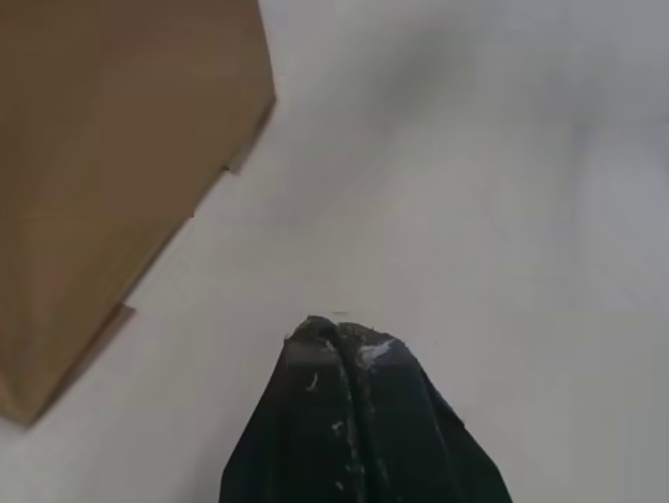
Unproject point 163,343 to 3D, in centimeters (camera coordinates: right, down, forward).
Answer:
(-6.3, 3.4, 20.8)

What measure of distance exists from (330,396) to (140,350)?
0.154 m

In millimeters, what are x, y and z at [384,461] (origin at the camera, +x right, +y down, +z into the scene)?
(5, 22, 61)

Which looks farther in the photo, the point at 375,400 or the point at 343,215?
the point at 343,215

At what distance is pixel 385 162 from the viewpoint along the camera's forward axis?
298 millimetres

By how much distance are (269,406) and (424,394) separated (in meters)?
0.019

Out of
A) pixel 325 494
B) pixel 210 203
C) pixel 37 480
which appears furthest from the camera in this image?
pixel 210 203

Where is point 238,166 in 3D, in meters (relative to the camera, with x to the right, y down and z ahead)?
(-0.046, -0.040, 0.279)

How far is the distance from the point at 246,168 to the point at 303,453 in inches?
9.03

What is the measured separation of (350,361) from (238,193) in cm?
20.2

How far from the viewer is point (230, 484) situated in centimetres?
6.3

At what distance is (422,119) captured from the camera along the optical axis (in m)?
0.328

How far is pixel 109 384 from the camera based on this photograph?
193 millimetres

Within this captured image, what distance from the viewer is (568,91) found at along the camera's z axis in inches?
14.66

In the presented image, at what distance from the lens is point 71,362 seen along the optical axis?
0.636ft

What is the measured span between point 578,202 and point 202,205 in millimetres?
186

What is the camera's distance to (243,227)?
0.832ft

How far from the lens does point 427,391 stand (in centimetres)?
7.2

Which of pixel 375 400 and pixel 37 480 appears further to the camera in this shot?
pixel 37 480

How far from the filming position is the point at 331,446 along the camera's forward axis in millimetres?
63

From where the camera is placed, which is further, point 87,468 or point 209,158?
point 209,158

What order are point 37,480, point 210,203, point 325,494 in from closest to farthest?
point 325,494 → point 37,480 → point 210,203
